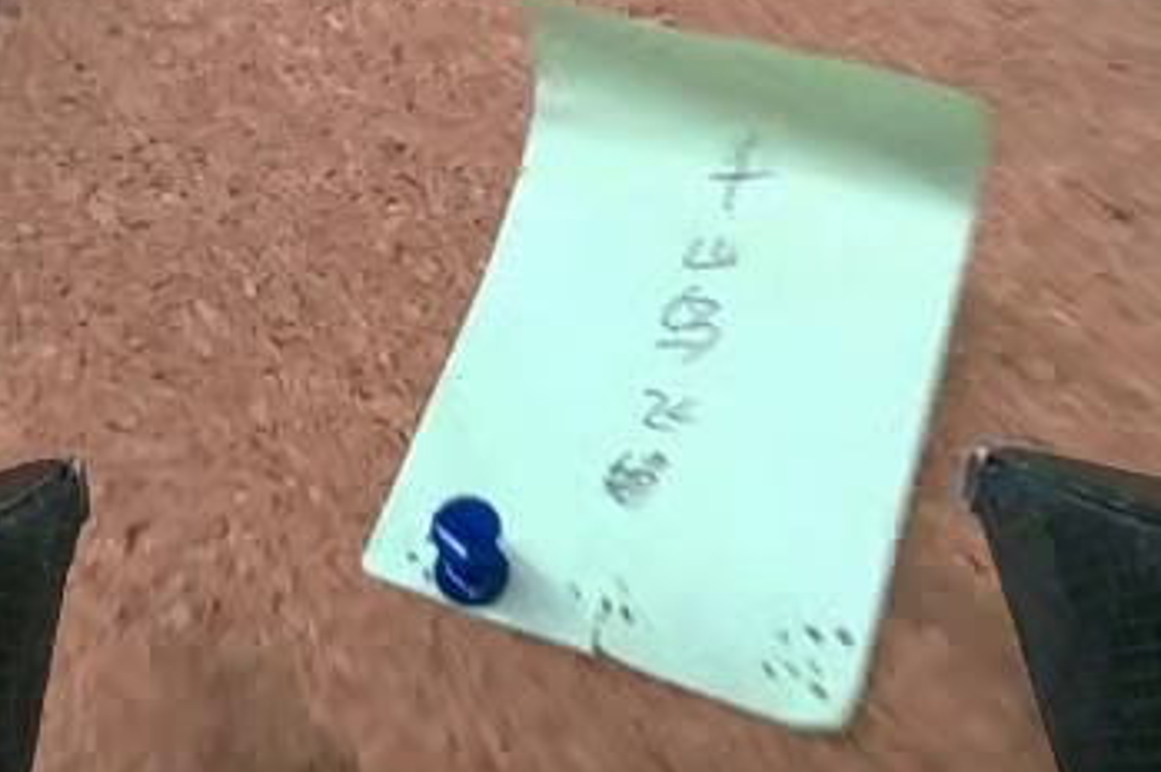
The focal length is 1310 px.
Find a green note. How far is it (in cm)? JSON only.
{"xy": [713, 357], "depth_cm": 14.9}
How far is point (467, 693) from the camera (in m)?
0.130
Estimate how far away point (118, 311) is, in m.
0.154
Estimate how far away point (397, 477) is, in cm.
14.2
